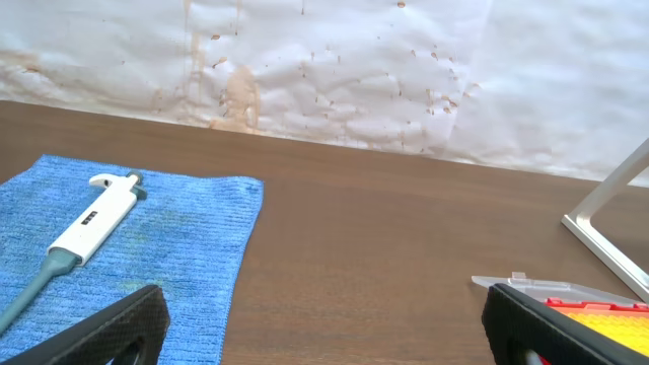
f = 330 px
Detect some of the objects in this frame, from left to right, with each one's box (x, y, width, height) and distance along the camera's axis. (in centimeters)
1. blue towel: [0, 156, 264, 208]; 35.4 cm
2. white pipette: [0, 171, 146, 164]; 29.9 cm
3. white metal stand: [562, 139, 87, 164]; 47.2 cm

